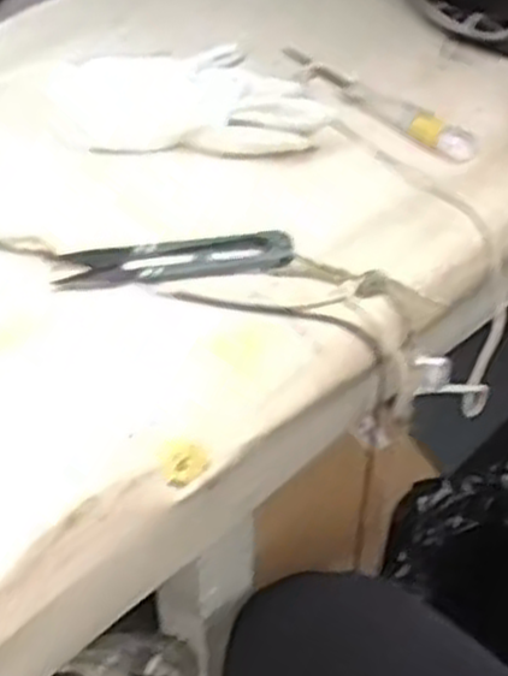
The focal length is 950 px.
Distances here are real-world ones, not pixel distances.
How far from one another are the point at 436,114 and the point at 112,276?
206mm

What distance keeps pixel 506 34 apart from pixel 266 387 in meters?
0.305

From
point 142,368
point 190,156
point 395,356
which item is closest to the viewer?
point 142,368

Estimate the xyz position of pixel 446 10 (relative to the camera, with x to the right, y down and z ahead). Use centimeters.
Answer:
(11.7, -20.0, 58.1)

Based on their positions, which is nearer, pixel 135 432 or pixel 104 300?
pixel 135 432

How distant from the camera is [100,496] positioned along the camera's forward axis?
0.327 metres

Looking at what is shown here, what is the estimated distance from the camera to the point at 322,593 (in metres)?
0.500

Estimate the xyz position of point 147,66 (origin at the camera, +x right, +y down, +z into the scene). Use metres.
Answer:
(-0.058, -0.149, 0.527)

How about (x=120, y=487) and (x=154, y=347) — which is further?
(x=154, y=347)

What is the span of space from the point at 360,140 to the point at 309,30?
10.6 centimetres

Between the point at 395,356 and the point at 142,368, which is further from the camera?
the point at 395,356

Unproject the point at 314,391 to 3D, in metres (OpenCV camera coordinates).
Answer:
(0.025, 0.022, 0.393)

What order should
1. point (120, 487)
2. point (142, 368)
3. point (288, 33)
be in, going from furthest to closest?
point (288, 33)
point (142, 368)
point (120, 487)

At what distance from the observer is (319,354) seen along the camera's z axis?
393 mm

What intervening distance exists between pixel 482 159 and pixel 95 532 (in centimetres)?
27.6

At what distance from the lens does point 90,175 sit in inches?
19.14

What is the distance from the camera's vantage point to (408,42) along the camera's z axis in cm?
56.4

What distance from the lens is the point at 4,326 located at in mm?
384

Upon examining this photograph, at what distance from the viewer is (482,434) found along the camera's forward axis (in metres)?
1.600

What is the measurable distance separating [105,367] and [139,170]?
148mm

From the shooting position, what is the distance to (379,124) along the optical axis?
1.663 feet

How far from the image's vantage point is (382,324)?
399 millimetres

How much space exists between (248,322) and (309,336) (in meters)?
0.026
